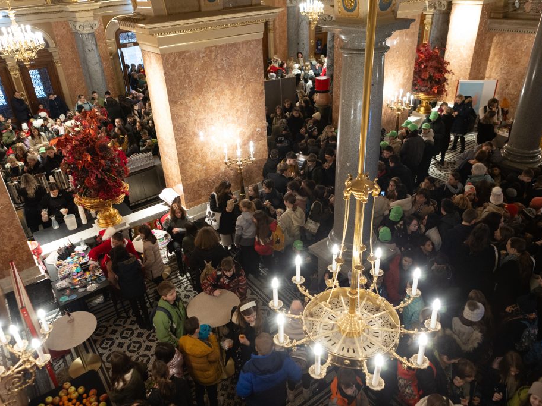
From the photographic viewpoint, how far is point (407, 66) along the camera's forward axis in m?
10.3

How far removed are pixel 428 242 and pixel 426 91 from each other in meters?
7.40

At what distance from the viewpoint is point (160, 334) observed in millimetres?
4398

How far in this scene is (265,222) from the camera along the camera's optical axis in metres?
5.62

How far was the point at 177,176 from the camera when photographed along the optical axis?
7278 millimetres

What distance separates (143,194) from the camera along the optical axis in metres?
8.68

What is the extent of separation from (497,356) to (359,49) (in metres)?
3.67

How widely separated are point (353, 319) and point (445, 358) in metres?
2.05

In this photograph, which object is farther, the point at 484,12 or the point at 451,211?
the point at 484,12

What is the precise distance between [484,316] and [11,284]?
637 centimetres

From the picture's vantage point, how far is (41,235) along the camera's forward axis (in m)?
6.45

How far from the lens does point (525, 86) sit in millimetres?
7500

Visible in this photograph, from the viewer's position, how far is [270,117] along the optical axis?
11282 mm

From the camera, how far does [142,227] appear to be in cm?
539

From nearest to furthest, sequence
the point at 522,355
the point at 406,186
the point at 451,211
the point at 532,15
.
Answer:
the point at 522,355, the point at 451,211, the point at 406,186, the point at 532,15

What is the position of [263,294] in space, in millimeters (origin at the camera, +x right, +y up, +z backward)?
(-109, -1386, -6140)

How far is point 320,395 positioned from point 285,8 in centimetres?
1555

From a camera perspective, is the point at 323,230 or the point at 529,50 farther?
the point at 529,50

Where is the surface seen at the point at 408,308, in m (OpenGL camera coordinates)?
(1.51, -1.16, -4.49)

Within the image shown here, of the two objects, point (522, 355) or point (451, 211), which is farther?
point (451, 211)

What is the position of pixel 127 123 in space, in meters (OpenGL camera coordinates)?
(-3.75, 2.06, -10.52)

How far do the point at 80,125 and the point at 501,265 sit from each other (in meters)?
6.01

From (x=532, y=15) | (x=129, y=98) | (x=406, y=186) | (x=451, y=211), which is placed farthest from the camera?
(x=129, y=98)
